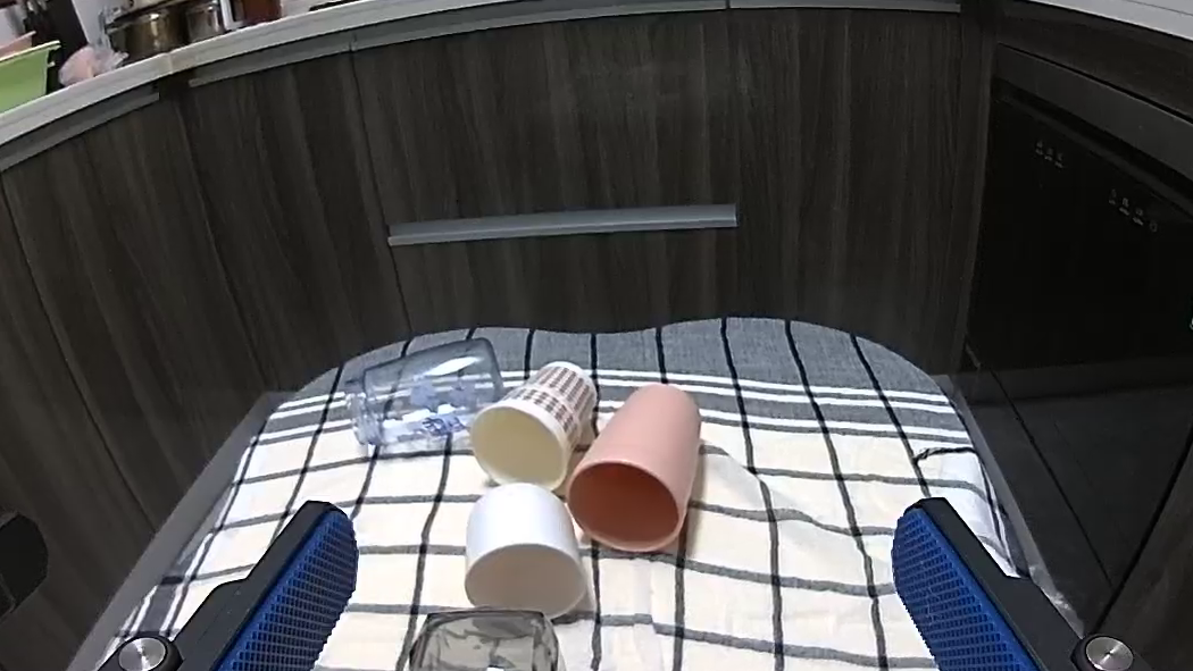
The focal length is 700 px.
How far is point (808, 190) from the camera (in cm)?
108.2
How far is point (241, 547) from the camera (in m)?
0.446
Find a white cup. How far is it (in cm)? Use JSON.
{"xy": [522, 534], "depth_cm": 36.9}
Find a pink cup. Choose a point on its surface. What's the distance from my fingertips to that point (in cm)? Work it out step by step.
Where the fingertips would meet: pixel (629, 508), depth ≈ 12.9 cm
Pink cup: pixel (628, 493), depth ≈ 44.6 cm
Ahead = object depth − fingertip depth = 44.6 − 12.9 = 31.7 cm
Right of the fingertips ≈ 0.2 cm
Down from the fingertips ≈ 7.9 cm
Straight-line distance = √(ahead² + right² + down²) = √(31.7² + 0.2² + 7.9²) = 32.7 cm
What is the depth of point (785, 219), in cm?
110.9
